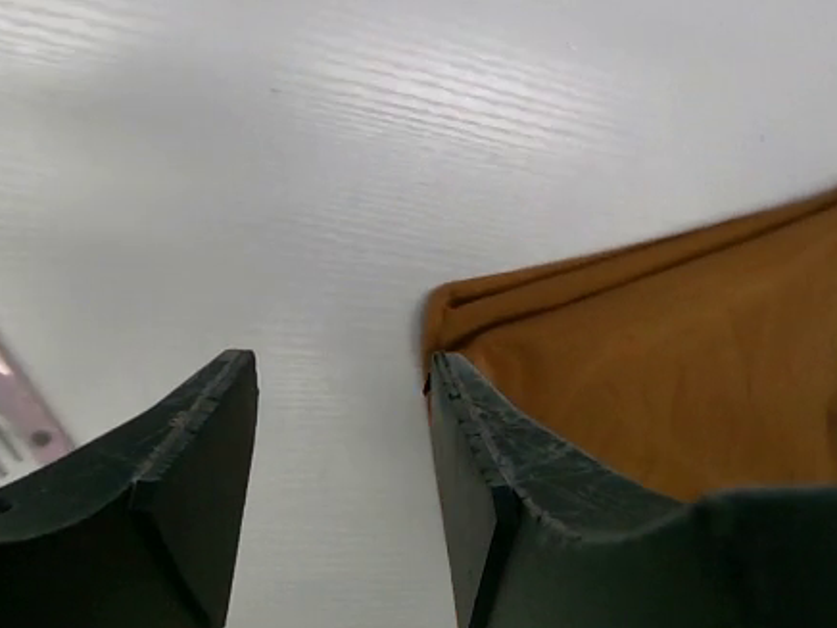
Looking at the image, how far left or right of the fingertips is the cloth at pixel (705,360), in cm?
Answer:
Right by 16 cm
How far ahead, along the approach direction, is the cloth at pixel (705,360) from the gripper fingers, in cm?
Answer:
11 cm
